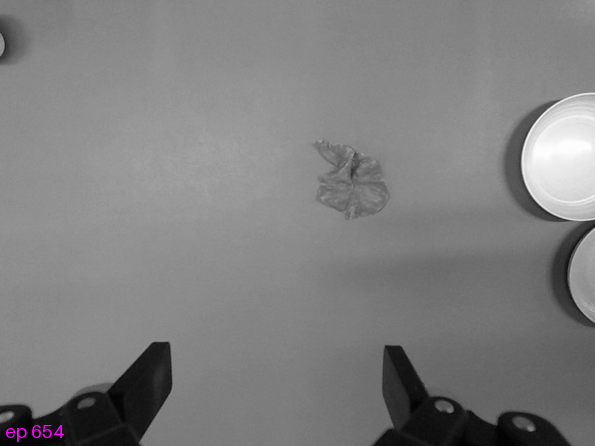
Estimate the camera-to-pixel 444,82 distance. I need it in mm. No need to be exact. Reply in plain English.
I'd say 578 millimetres.
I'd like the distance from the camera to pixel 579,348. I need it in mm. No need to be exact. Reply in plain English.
About 617 millimetres from the camera.
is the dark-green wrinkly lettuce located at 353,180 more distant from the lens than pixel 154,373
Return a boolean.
true
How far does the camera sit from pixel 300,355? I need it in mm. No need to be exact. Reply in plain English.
It's roughly 635 millimetres from the lens.
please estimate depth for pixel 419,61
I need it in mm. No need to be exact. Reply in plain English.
It's 575 millimetres away.
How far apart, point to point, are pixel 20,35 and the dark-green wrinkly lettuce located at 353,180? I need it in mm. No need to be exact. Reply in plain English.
About 598 millimetres, straight-line.
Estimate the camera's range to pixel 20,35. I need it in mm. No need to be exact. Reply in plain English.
Approximately 591 millimetres.
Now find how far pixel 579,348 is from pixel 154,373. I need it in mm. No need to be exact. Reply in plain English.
I'd say 739 millimetres.
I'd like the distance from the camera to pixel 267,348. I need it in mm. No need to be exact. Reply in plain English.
636 millimetres or so.
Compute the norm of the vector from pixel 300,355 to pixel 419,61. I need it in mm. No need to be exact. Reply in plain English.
It comes to 532 millimetres.
